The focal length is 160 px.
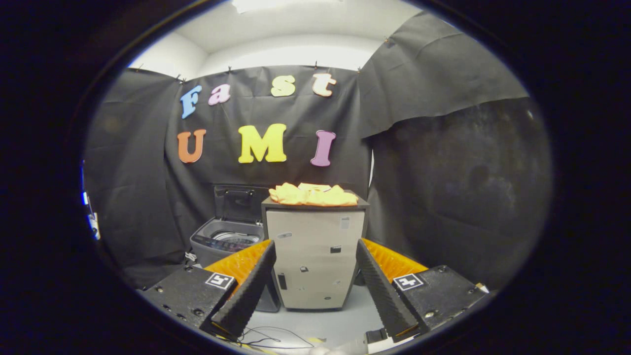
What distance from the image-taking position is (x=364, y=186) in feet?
3.66

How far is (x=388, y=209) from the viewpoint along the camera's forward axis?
0.92m

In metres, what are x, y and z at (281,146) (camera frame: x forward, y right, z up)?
(1.088, -0.273, 0.269)

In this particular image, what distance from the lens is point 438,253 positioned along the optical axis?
474 millimetres

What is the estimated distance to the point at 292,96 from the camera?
1.04 m

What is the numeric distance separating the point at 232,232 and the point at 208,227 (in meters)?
0.16

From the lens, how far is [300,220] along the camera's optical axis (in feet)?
1.83

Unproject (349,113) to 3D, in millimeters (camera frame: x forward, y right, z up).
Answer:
(1103, 227, 584)

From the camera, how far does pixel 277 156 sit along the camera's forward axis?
43.10 inches

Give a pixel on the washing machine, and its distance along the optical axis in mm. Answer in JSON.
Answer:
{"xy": [224, 241], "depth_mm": 595}

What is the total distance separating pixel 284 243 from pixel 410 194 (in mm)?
649

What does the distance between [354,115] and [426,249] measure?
110.8cm

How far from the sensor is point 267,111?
1.03 meters

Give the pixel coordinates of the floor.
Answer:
(320, 328)

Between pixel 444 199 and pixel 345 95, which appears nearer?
pixel 444 199

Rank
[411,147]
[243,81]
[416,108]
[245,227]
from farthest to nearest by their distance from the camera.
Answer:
[243,81]
[245,227]
[411,147]
[416,108]

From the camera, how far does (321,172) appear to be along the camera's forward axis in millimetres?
1163

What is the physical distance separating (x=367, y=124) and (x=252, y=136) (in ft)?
2.65

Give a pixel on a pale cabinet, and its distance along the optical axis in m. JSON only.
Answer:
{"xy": [314, 256], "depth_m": 0.601}

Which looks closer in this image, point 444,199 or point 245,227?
point 444,199
